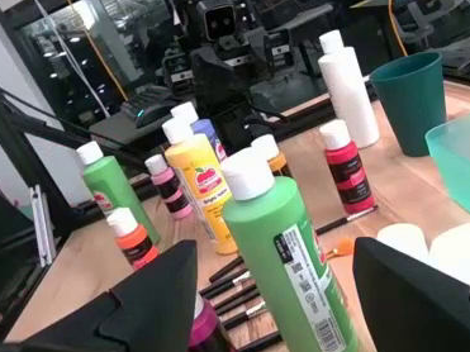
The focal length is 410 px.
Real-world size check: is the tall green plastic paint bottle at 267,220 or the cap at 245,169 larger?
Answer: the tall green plastic paint bottle
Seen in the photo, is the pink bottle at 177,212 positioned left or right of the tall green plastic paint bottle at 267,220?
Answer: left
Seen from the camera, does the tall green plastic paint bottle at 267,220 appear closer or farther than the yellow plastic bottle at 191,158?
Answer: closer
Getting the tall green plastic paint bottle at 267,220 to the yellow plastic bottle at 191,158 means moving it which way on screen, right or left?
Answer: left
